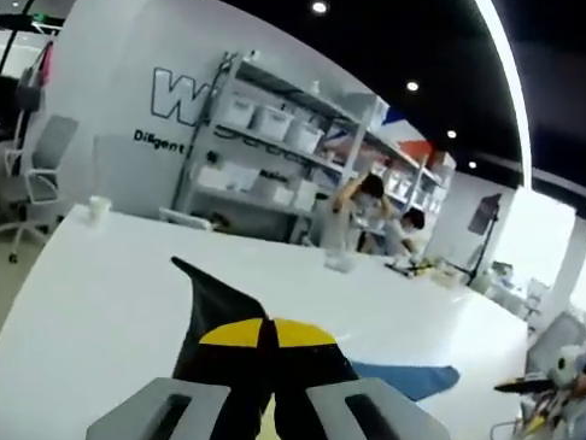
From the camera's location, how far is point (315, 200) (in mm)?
2680

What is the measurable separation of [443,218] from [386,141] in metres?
3.023

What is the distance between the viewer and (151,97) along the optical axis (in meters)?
1.924

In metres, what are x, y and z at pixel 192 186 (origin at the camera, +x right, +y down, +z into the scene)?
(-0.797, -0.264, 1.911)

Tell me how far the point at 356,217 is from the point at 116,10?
279.7cm

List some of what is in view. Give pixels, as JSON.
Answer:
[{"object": "grey sleeve", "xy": [223, 306]}]

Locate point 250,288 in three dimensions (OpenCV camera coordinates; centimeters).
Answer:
(-11.4, 18.8, 67.4)

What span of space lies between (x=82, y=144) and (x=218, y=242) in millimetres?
1896

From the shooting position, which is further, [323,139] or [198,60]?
[323,139]

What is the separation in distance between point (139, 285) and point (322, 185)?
9.750 ft

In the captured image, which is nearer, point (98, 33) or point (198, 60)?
point (98, 33)

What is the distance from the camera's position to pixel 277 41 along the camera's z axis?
237.5cm

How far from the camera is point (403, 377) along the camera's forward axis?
0.478 meters

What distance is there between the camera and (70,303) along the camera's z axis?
1.014 ft

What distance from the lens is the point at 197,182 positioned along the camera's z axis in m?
1.918

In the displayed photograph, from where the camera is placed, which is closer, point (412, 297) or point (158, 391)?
point (158, 391)

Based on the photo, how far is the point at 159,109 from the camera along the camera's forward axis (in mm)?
2020

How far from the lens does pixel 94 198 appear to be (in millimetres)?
573
